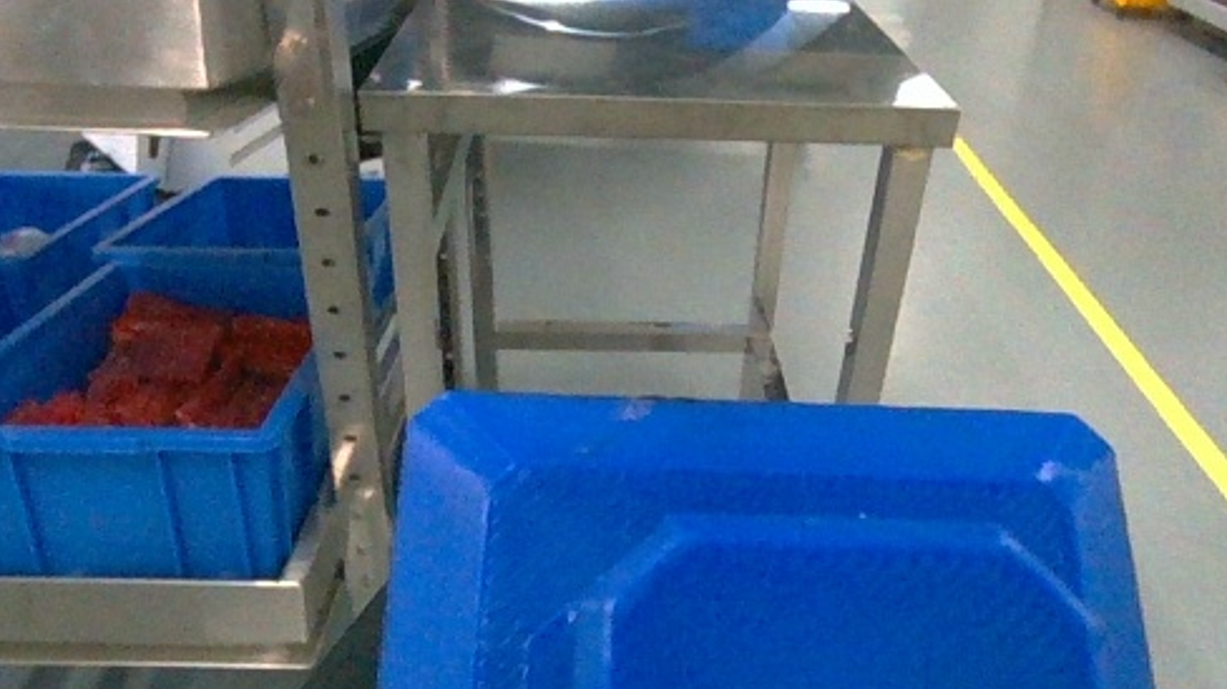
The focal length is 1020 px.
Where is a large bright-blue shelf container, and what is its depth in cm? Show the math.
Location: (730, 660)
Edge pixels: (383, 658), (1147, 658)
Apparent size = 1147 - 383 = 764 px
Physical size: about 5.0 cm
Distance = focal length * physical size / apparent size = 1020 * 5.0 / 764 = 6.7 cm
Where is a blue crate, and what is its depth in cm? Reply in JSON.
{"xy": [31, 501], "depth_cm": 95.3}
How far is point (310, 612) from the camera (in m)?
1.007
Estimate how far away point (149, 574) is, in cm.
98.9
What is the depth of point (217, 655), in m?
1.002
